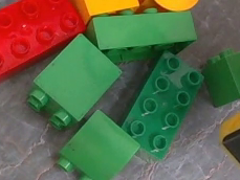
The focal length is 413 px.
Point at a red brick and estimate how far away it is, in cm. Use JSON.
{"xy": [21, 31], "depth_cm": 22.7}
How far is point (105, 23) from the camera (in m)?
0.231
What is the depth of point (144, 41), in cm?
23.9
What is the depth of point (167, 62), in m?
0.252
